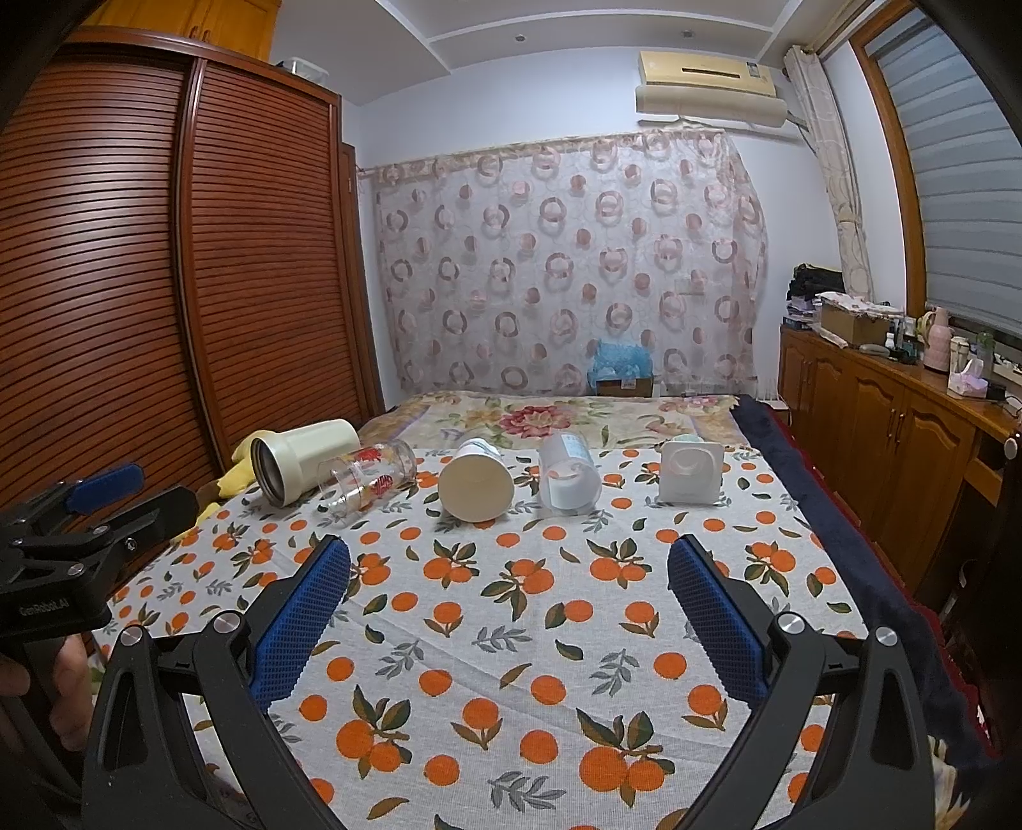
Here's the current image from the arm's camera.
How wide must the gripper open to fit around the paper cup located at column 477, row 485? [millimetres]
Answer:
Approximately 70 mm.
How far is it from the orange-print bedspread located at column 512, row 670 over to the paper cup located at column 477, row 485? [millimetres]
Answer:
Approximately 184 mm.
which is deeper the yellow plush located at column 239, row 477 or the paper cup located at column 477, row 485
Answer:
The yellow plush.
